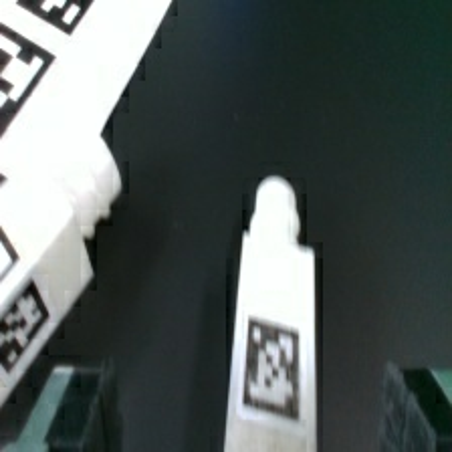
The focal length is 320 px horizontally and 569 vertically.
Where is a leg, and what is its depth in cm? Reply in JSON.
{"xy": [277, 283], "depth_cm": 13.0}
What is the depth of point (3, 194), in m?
0.134
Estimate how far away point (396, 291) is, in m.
0.171
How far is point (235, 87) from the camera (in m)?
0.214
